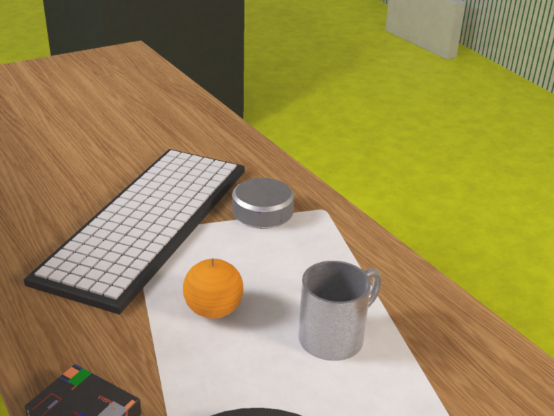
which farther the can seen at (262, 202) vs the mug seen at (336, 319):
can
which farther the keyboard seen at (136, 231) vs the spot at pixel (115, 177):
spot at pixel (115, 177)
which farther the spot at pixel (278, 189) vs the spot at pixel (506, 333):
spot at pixel (278, 189)
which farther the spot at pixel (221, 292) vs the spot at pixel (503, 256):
spot at pixel (503, 256)
